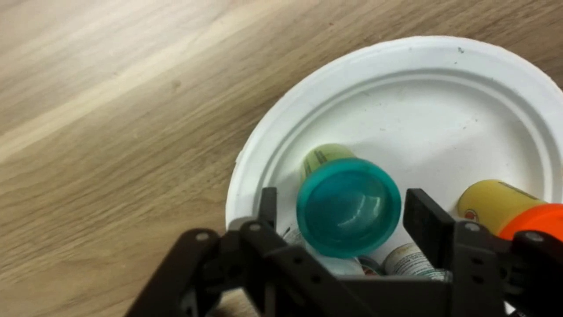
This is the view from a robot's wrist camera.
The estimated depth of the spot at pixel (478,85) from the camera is 17.6 centimeters.
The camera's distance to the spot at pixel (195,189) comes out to 20.8 centimeters.
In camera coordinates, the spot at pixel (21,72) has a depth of 18.3 centimeters.
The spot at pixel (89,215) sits 21.2 centimeters from the camera.
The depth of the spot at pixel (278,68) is 18.6 centimeters.
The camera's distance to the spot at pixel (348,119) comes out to 19.3 centimeters.
